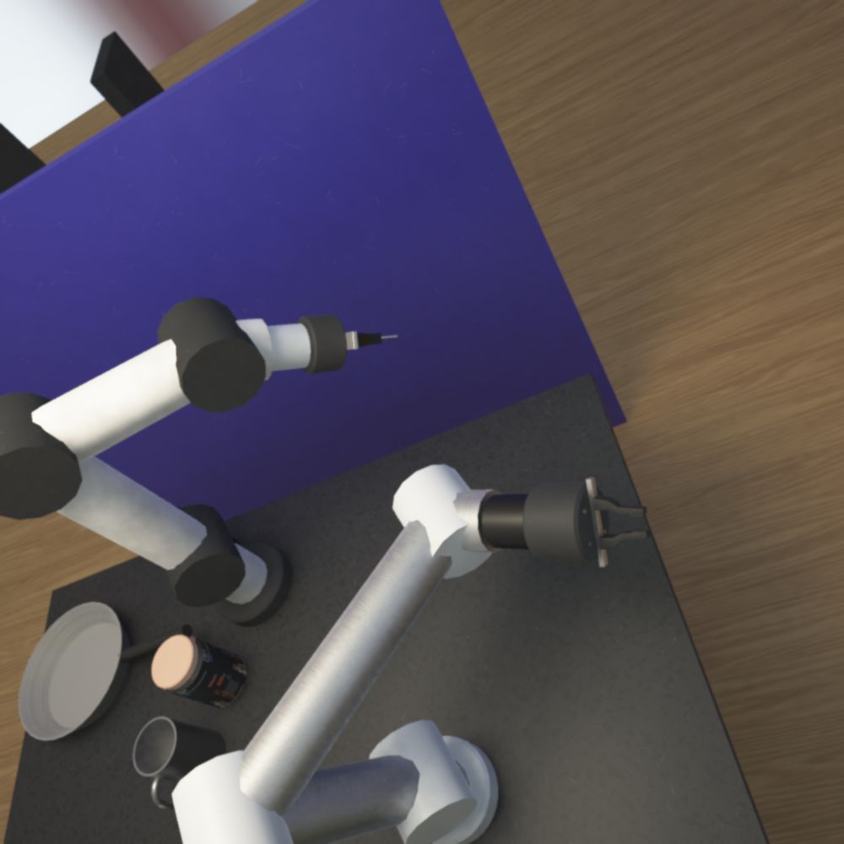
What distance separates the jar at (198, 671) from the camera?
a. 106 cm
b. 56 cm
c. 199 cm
a.
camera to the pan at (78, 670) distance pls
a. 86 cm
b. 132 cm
b.
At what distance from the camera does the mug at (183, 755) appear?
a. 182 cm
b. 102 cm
b.
